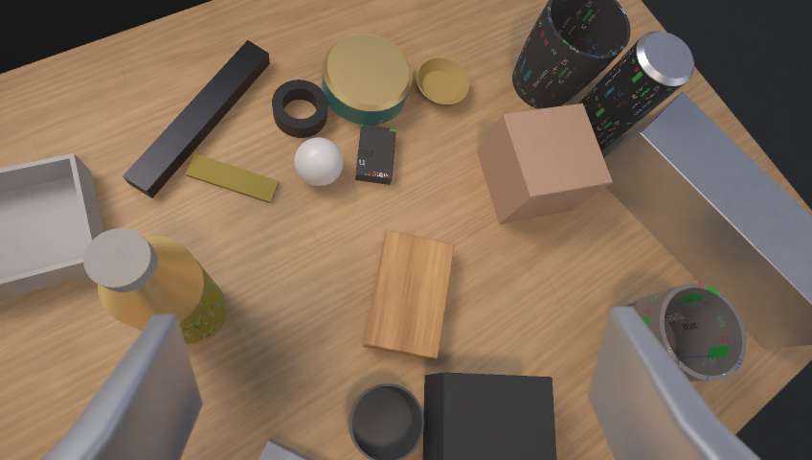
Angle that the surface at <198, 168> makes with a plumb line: 90°
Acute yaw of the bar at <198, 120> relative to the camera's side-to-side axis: 60°
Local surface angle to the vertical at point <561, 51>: 0°
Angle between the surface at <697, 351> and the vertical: 2°
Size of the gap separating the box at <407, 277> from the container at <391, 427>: 27 millimetres
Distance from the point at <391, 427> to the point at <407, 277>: 122 millimetres
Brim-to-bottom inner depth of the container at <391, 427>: 33 millimetres
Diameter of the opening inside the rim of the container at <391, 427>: 53 millimetres
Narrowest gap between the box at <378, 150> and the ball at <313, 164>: 14 millimetres
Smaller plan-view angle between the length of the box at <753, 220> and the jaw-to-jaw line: 48°
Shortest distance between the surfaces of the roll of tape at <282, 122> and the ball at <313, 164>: 15 millimetres
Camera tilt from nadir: 21°
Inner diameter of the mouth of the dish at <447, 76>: 52 millimetres
